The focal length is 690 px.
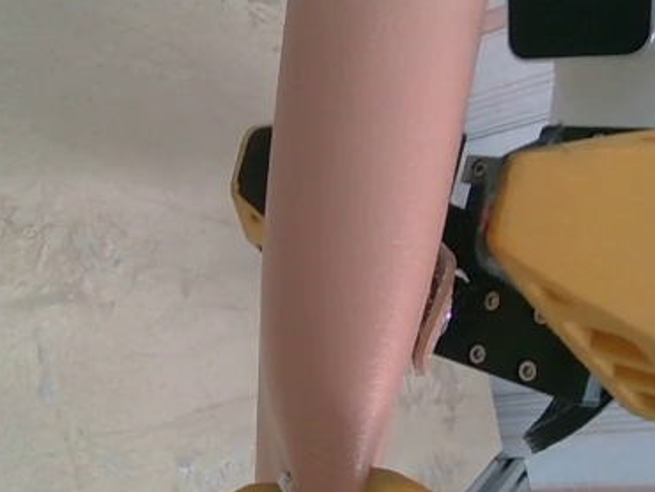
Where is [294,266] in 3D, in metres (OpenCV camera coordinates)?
(-0.004, 0.003, 0.086)

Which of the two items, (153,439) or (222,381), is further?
(222,381)

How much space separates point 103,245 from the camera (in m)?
0.283

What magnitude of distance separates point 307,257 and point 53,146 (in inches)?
8.54

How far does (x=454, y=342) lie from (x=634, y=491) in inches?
24.84

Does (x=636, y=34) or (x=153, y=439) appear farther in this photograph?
(x=153, y=439)

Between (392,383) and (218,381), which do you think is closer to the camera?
(392,383)

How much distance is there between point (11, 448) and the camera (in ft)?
0.750

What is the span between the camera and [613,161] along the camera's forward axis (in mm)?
98

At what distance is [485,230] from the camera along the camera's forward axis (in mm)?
101

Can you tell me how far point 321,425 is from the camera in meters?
0.083

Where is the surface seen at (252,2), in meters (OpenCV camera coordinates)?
(-0.047, -0.150, 0.428)

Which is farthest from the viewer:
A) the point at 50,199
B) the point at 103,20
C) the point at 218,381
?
the point at 218,381

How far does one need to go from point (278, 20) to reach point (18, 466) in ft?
1.067

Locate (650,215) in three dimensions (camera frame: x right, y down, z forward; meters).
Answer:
(0.045, -0.004, 0.097)

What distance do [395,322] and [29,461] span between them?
7.73 inches

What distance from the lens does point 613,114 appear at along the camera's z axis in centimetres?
17.6

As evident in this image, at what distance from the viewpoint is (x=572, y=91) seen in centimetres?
18.3

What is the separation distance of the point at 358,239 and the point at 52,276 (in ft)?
0.669

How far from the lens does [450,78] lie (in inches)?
3.54

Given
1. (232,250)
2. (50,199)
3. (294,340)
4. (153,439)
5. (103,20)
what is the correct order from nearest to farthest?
(294,340), (50,199), (153,439), (103,20), (232,250)

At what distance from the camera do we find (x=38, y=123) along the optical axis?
0.265 metres

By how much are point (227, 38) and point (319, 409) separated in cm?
34.6
